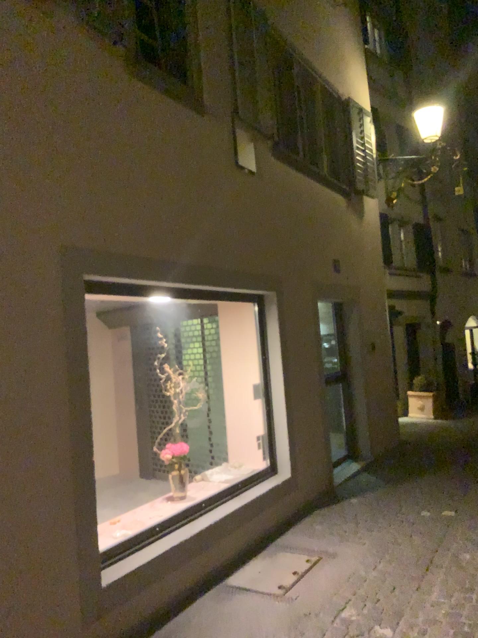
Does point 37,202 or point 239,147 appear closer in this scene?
point 37,202

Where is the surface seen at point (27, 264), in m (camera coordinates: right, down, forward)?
(-1.04, -0.24, 2.65)

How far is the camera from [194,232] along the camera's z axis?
13.2 ft

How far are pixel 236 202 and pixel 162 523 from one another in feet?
8.62

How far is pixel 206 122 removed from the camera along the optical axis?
14.2ft

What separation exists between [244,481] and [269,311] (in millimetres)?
1503

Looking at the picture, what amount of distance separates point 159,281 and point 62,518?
5.31ft

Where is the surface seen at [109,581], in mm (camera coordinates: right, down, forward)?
(-715, 1495, 2982)

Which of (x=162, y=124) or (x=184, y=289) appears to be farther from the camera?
(x=184, y=289)

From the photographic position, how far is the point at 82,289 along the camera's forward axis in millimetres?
3143

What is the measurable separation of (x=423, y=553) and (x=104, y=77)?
3.91m

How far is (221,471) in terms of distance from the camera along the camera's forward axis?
477cm

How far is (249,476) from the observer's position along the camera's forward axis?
457cm

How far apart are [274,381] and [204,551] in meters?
1.71

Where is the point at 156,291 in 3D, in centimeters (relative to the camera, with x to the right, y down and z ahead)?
(-58, -14, 380)

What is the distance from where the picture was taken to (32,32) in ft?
9.16

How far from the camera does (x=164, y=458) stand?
419 cm

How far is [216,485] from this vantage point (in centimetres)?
425

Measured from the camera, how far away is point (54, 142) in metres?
2.88

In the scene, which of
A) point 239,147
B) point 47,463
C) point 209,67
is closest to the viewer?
point 47,463

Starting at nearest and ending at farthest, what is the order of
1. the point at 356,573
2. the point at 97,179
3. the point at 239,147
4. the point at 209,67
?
the point at 97,179, the point at 356,573, the point at 209,67, the point at 239,147

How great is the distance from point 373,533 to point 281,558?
87 centimetres

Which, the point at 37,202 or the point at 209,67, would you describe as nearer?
the point at 37,202
